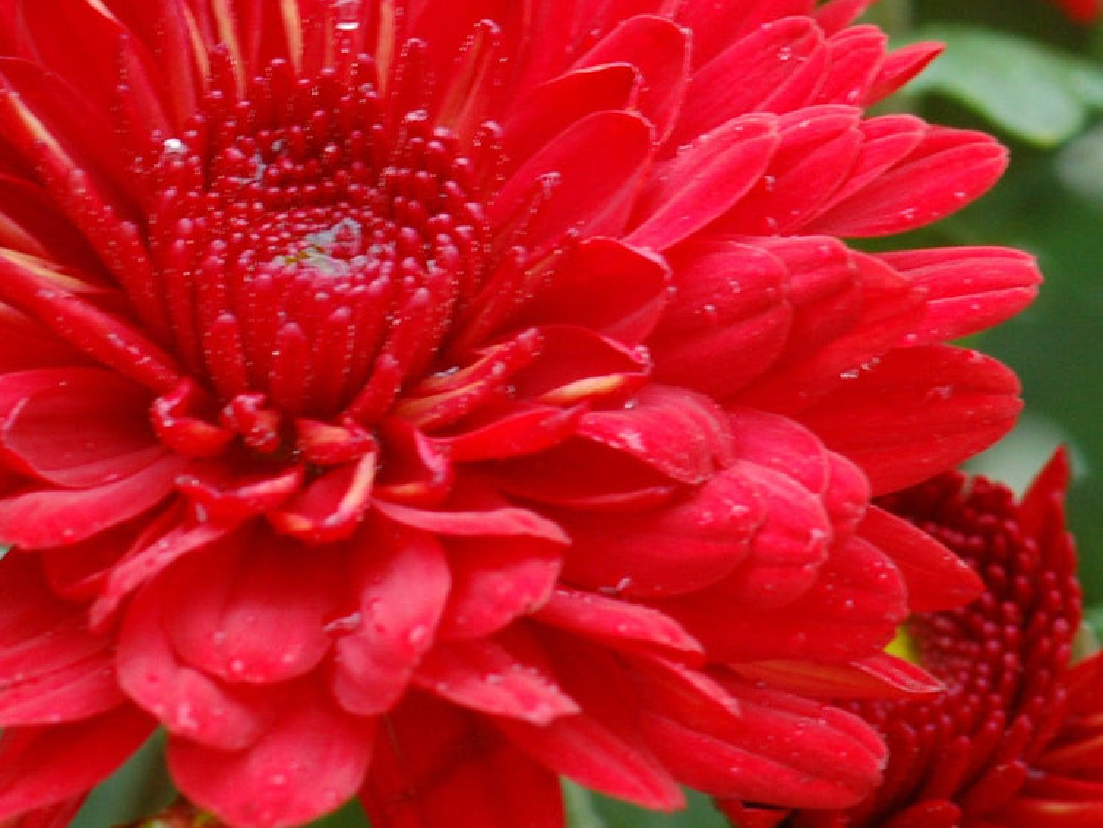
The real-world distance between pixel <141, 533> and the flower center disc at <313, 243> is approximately 17 mm.
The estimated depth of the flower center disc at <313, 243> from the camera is 151 mm.
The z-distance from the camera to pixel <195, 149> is 151 mm.
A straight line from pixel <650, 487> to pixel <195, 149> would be 25 mm long.
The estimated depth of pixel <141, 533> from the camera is 141 mm.
